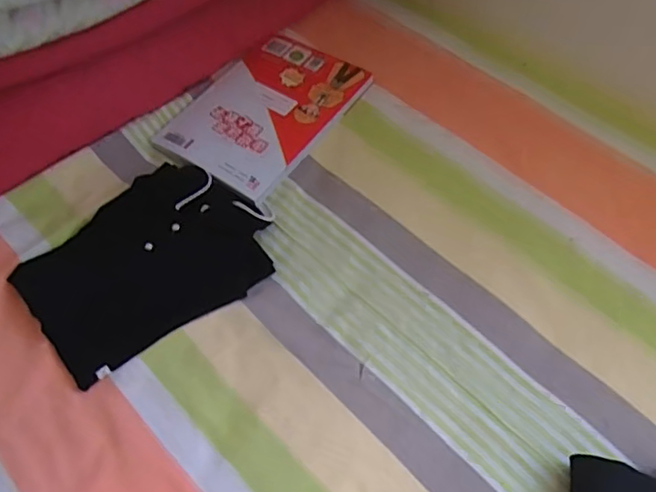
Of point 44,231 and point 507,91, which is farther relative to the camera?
point 507,91

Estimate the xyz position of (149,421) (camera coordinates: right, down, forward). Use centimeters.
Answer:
(-16.5, 16.2, 50.9)

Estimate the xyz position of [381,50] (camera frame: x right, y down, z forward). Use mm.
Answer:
(71, -261, 737)

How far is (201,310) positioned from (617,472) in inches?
15.55

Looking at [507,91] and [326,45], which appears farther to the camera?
[326,45]

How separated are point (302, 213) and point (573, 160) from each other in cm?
32.5

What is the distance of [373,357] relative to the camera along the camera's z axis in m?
0.53

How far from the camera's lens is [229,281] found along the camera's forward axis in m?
0.57

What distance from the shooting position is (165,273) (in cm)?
57.3

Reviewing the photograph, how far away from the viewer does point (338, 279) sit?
577 mm

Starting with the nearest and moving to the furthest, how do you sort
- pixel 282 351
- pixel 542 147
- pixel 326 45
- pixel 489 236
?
1. pixel 282 351
2. pixel 489 236
3. pixel 542 147
4. pixel 326 45

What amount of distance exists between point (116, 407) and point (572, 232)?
488 mm

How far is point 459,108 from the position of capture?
0.69 meters

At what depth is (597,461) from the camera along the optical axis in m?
0.45

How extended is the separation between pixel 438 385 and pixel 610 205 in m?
0.31

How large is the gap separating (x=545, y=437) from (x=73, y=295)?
1.524 ft

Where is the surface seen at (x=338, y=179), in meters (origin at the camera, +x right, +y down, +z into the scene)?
(0.013, -0.078, 0.650)

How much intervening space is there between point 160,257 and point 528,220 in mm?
394

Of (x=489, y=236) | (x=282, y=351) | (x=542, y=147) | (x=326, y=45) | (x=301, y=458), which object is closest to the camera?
(x=301, y=458)

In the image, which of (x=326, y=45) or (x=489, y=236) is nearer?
(x=489, y=236)

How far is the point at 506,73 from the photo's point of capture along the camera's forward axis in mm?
717

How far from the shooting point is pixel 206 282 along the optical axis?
56.9 centimetres

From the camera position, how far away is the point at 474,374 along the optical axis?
0.52 meters
